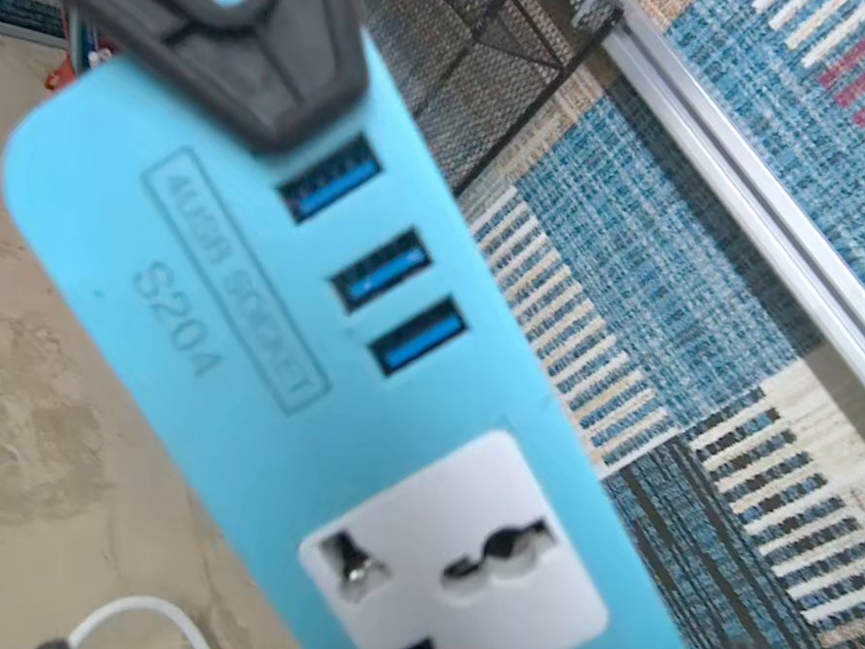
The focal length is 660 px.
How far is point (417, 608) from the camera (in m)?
0.087
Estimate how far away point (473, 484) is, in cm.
8.4
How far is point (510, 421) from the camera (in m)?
0.082
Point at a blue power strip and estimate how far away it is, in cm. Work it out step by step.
Position in the image: (285, 301)
Edges: (236, 549), (536, 361)
Size in the image = sqrt((536 - 236)^2 + (549 - 361)^2) = 354 px
Real size ≈ 4.5 cm
Distance = focal length * real size / size in the image = 660 * 4.5 / 354 = 8.4 cm
